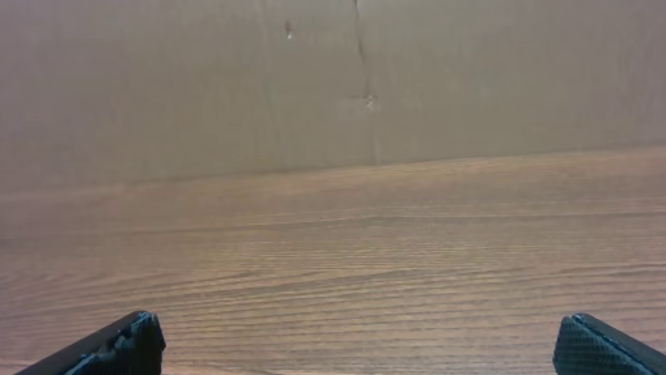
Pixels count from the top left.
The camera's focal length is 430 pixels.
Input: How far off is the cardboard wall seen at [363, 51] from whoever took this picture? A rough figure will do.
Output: 58 centimeters
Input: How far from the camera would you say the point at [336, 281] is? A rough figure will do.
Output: 41 centimeters
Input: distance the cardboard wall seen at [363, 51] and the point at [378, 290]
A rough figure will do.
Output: 34 centimeters
